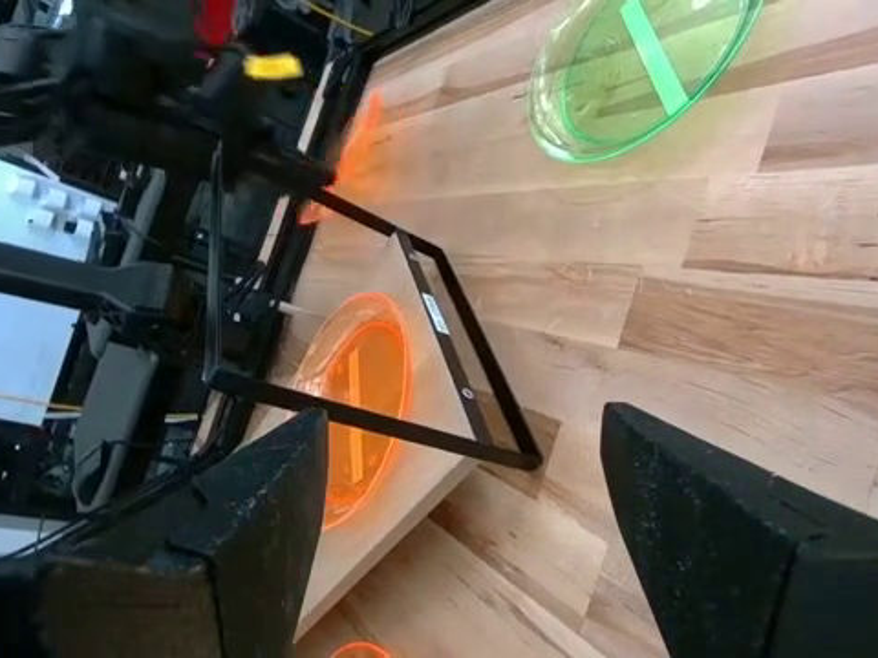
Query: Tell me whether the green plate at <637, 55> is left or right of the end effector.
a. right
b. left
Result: a
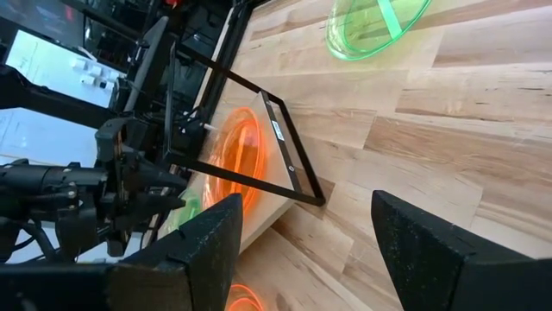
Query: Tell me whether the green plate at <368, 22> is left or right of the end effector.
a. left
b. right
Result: b
